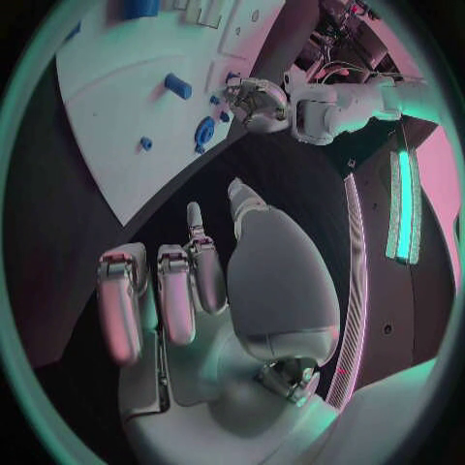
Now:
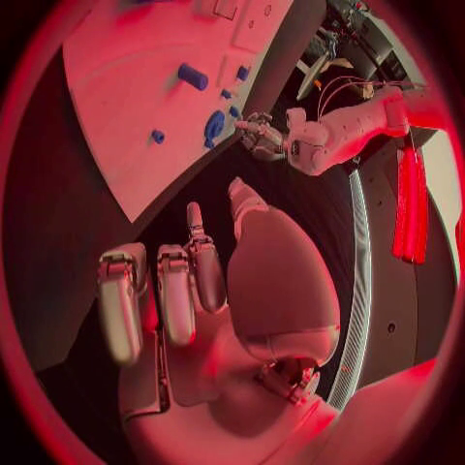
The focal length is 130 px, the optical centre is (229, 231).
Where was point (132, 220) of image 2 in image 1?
[124, 223]
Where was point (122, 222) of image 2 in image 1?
[114, 225]
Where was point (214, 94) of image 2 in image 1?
[203, 101]
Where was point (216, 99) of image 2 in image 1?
[205, 105]
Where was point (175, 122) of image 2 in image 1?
[164, 129]
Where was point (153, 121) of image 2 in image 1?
[141, 129]
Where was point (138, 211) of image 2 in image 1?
[129, 215]
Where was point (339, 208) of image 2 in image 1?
[334, 212]
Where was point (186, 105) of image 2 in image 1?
[174, 112]
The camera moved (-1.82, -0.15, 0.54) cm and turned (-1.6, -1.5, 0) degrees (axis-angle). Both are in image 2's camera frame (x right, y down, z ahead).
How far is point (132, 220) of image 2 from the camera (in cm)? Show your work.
Same point in image 1: (124, 223)
Lens distortion: too large to triangulate
Depth: about 22.1 cm
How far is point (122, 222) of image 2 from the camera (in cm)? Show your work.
Same point in image 1: (114, 225)
Lens distortion: too large to triangulate
Depth: about 20.1 cm
